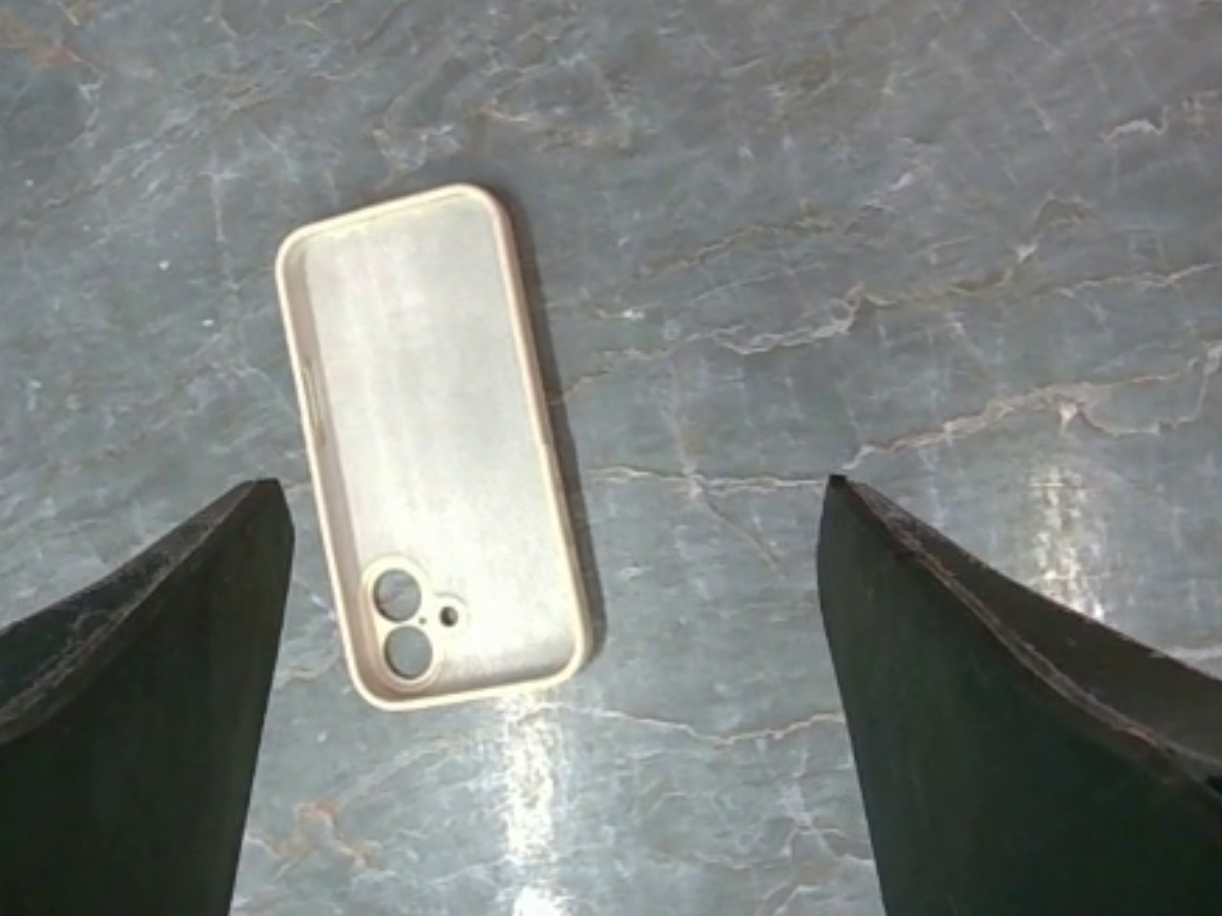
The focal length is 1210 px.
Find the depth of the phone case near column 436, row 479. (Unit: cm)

37.4 centimetres

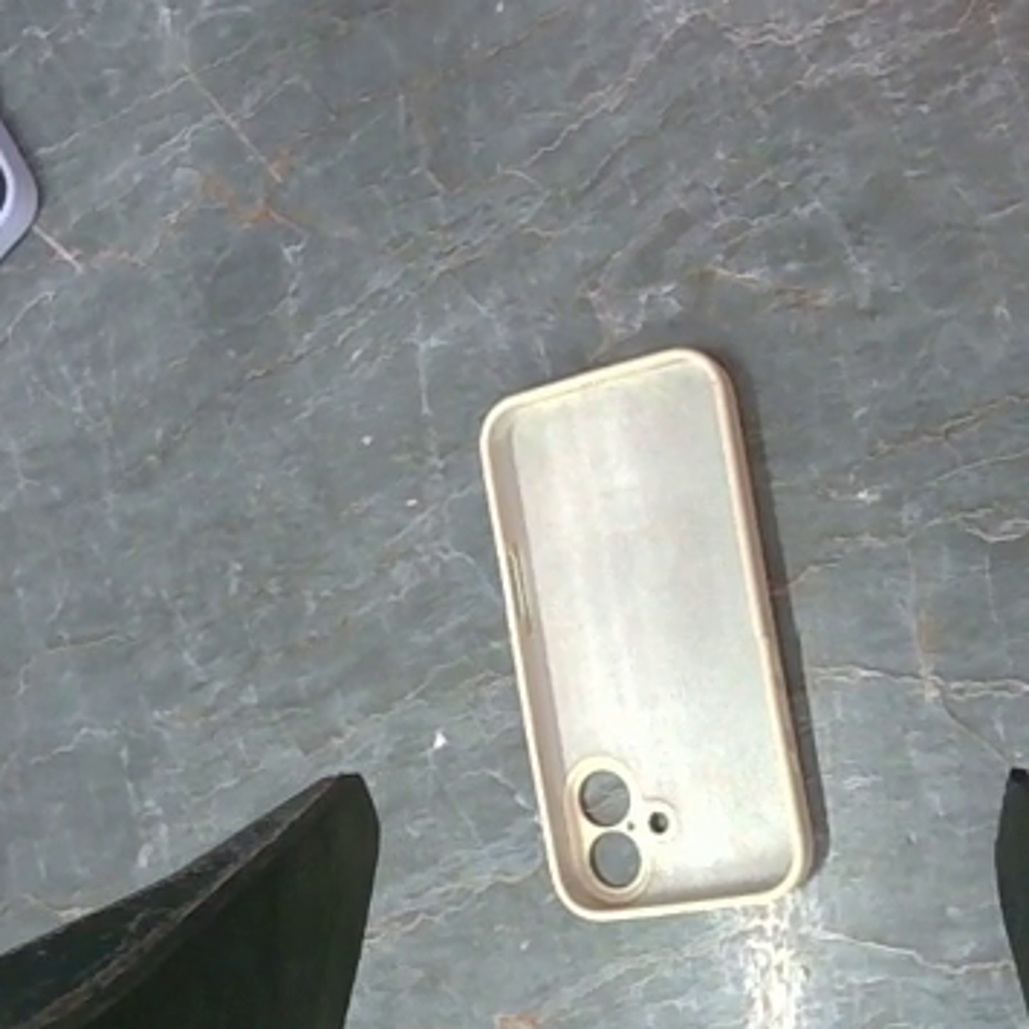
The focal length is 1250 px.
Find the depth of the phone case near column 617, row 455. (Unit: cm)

35.4 centimetres

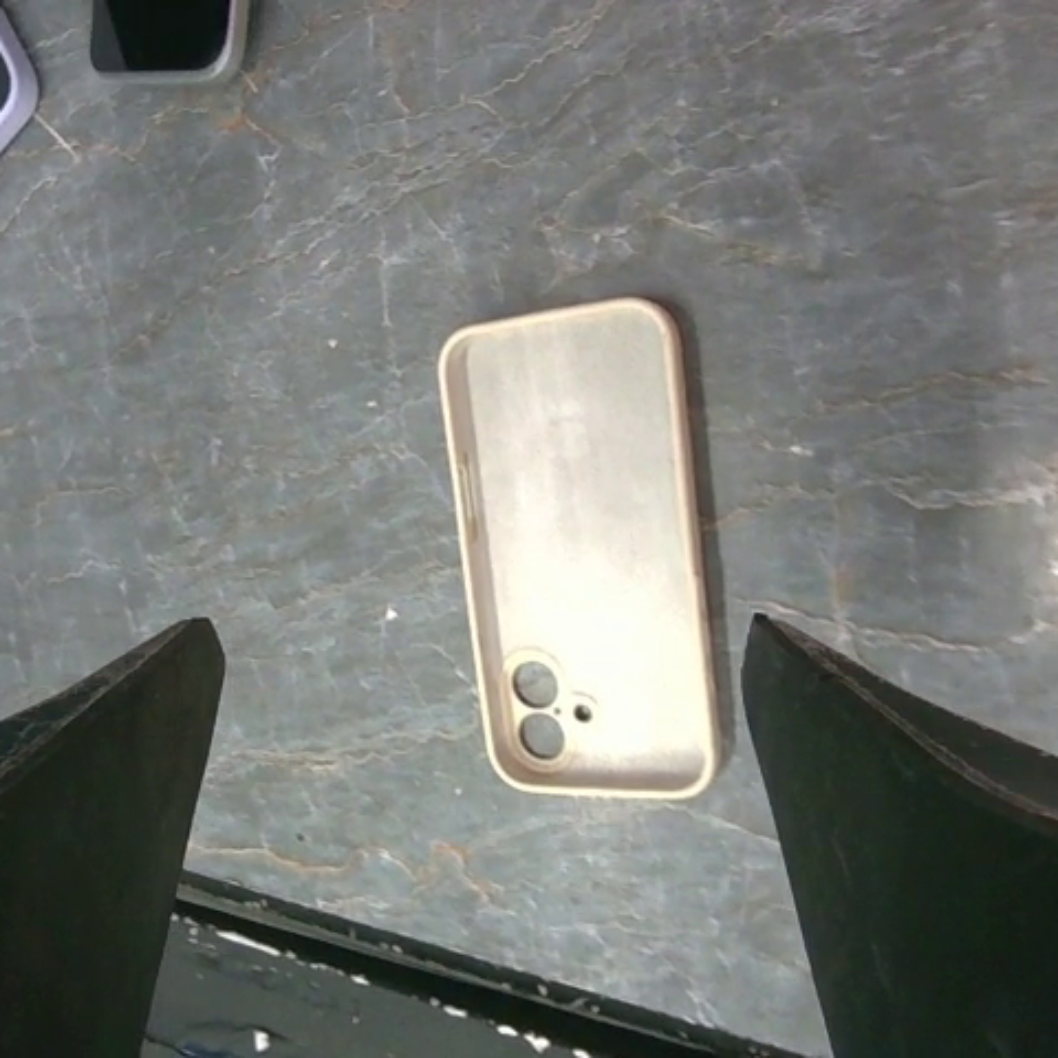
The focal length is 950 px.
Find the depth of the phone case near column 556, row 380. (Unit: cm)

29.6 centimetres

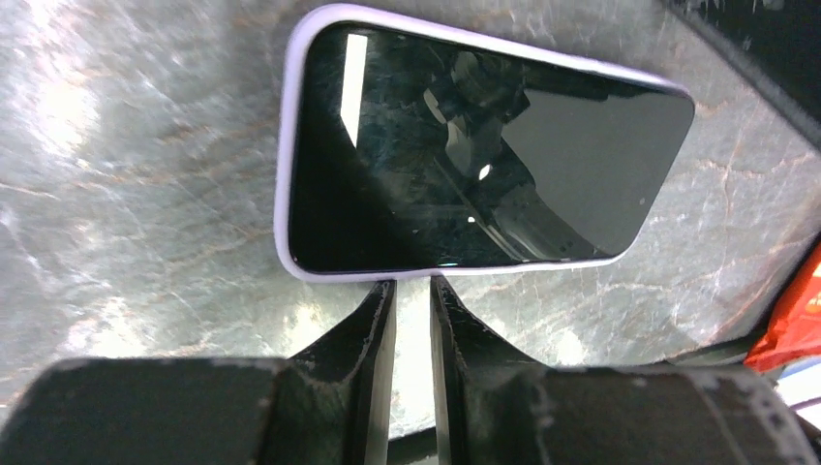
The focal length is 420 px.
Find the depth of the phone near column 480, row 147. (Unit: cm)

13.0 centimetres

